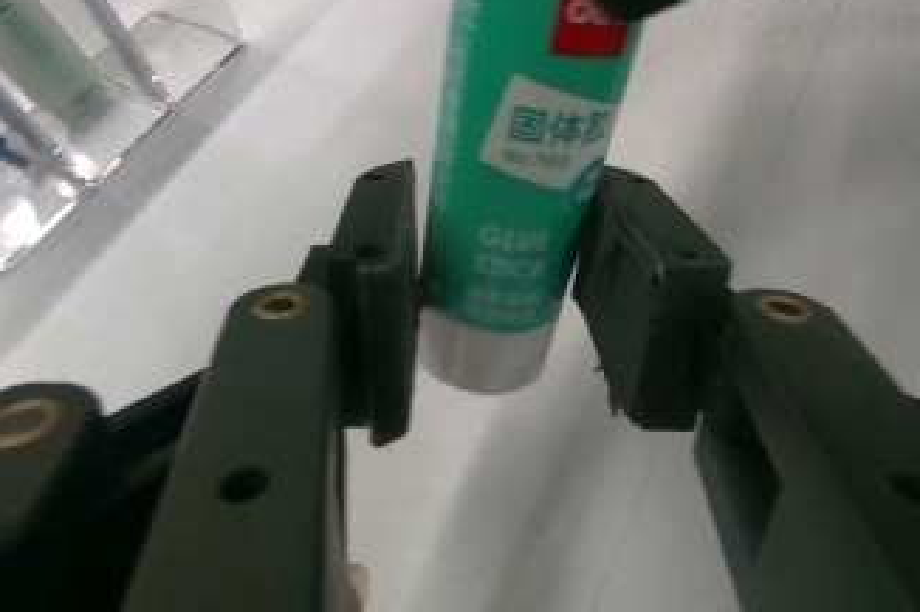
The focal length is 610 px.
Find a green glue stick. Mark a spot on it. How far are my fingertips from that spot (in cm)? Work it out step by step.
Where the fingertips would meet: pixel (484, 247), depth ~ 10.8 cm
Green glue stick: pixel (537, 63), depth ~ 8.0 cm
Forward = object depth - fingertip depth = 8.0 - 10.8 = -2.8 cm
Right of the fingertips ~ 0.6 cm
Down from the fingertips ~ -2.3 cm
Straight-line distance = sqrt(forward**2 + right**2 + down**2) = sqrt((-2.8)**2 + 0.6**2 + (-2.3)**2) = 3.7 cm
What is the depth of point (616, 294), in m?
0.090
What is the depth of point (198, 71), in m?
0.229
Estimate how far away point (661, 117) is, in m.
0.195
